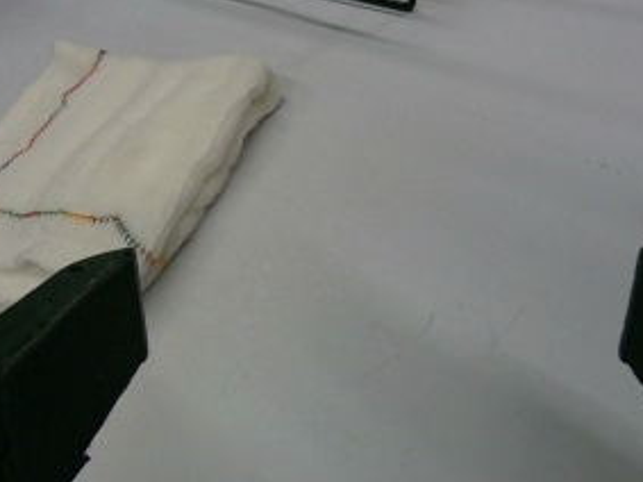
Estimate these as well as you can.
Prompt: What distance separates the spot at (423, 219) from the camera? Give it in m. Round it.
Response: Estimated at 0.17 meters.

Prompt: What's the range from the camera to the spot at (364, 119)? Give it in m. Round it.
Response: I'd say 0.21 meters.

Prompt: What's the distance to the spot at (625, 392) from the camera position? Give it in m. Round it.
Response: Roughly 0.12 meters.

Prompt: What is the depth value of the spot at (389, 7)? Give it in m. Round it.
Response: Approximately 0.26 meters.

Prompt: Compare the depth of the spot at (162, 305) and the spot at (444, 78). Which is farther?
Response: It would be the spot at (444, 78).

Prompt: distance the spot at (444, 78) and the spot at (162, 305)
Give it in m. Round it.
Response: Best guess: 0.15 meters.

